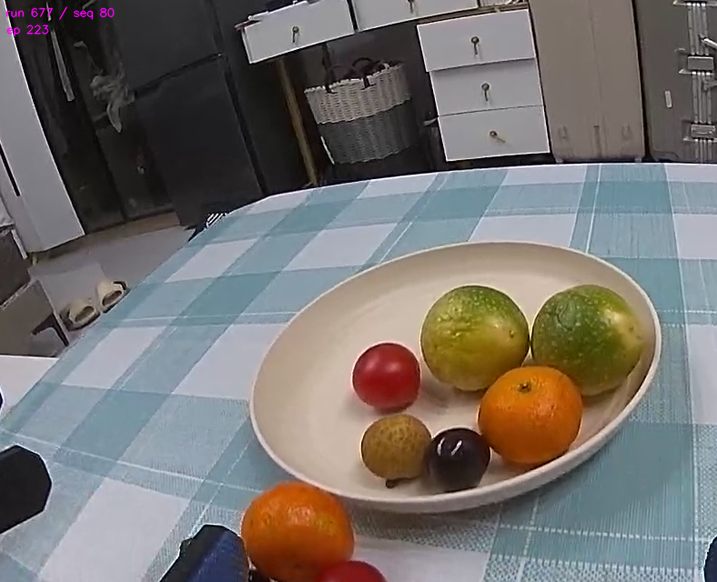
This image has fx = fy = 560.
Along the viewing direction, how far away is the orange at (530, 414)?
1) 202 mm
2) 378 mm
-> 1) 202 mm
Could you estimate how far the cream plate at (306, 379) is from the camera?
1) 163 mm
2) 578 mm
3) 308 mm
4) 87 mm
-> 3) 308 mm
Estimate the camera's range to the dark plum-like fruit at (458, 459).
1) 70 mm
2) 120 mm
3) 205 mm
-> 3) 205 mm
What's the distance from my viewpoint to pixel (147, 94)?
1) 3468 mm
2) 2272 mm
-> 2) 2272 mm
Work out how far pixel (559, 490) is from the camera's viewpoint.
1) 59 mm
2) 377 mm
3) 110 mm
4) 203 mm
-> 4) 203 mm
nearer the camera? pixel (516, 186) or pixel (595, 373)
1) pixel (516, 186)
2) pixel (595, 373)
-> 2) pixel (595, 373)
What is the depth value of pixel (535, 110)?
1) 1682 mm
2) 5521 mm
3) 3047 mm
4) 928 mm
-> 1) 1682 mm
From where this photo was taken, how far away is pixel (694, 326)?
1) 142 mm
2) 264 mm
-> 2) 264 mm
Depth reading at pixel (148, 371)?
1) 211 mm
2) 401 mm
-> 2) 401 mm
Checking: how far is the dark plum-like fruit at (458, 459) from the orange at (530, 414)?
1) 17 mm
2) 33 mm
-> 2) 33 mm
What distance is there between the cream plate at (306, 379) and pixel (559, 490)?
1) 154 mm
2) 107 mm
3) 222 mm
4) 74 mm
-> 1) 154 mm
